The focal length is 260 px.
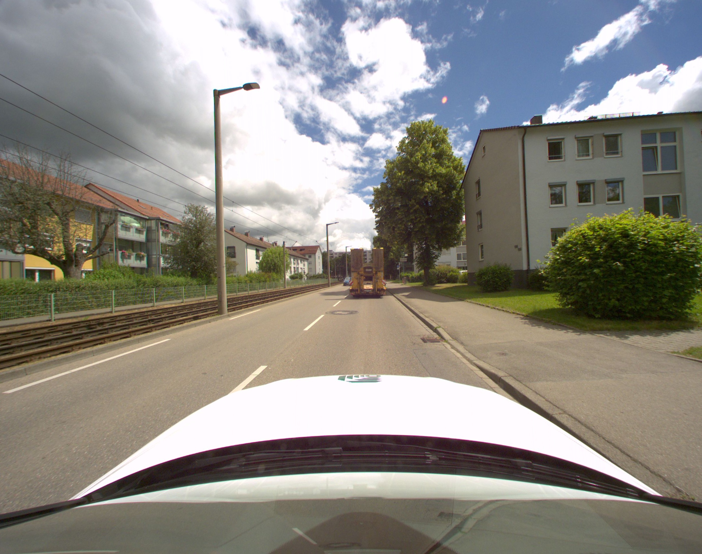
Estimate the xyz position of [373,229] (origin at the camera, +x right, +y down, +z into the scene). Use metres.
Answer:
(1.77, -4.46, 26.06)

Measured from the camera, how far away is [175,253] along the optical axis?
926 inches

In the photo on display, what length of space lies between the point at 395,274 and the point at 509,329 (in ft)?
217

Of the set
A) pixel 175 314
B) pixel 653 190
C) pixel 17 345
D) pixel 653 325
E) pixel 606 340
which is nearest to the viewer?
pixel 606 340

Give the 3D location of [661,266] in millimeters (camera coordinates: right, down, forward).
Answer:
(6725, -198, 5777)

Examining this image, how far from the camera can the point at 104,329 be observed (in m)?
8.68

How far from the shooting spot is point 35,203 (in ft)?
47.1

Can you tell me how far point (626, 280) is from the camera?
6015mm

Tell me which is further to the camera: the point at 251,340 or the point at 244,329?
the point at 244,329

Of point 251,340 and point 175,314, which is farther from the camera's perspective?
point 175,314

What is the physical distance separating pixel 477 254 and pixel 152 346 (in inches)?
879

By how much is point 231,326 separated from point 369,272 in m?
21.6

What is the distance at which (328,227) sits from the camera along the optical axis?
132 ft

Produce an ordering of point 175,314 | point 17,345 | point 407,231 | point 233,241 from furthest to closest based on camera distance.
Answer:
point 233,241, point 407,231, point 175,314, point 17,345

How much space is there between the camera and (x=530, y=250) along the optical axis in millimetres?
15042

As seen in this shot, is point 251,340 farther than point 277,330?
No

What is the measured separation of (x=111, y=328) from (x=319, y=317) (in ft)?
23.0

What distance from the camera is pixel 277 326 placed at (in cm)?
821

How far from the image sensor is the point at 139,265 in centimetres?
2653

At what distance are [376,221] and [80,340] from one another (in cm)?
2160

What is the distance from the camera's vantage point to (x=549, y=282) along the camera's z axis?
8.01 metres

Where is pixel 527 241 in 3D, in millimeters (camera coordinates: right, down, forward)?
(9891, -1902, 15093)

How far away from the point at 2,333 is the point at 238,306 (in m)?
8.74
